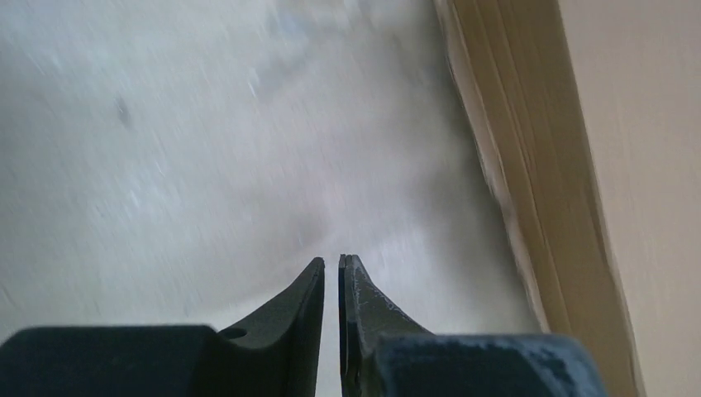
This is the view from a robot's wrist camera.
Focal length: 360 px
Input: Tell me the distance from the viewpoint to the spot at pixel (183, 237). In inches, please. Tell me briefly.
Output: The spot at pixel (183, 237) is at a depth of 6.2 inches.
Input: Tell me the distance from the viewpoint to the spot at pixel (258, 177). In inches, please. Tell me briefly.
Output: The spot at pixel (258, 177) is at a depth of 6.4 inches.
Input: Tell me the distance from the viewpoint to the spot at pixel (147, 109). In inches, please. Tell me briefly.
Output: The spot at pixel (147, 109) is at a depth of 5.7 inches.
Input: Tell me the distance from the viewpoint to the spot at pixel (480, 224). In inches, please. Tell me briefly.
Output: The spot at pixel (480, 224) is at a depth of 7.8 inches.
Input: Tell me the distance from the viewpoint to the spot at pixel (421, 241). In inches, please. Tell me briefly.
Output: The spot at pixel (421, 241) is at a depth of 7.5 inches.
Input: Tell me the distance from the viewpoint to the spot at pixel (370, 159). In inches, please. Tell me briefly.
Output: The spot at pixel (370, 159) is at a depth of 6.9 inches.
